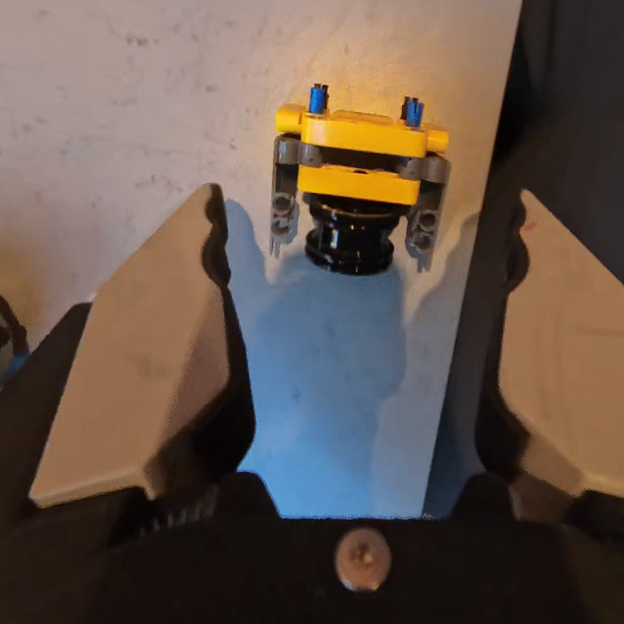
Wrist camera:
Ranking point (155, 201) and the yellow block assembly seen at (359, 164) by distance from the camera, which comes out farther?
point (155, 201)

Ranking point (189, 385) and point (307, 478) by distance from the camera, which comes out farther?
point (307, 478)

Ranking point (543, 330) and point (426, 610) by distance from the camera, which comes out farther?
point (543, 330)

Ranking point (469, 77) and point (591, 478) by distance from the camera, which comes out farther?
point (469, 77)

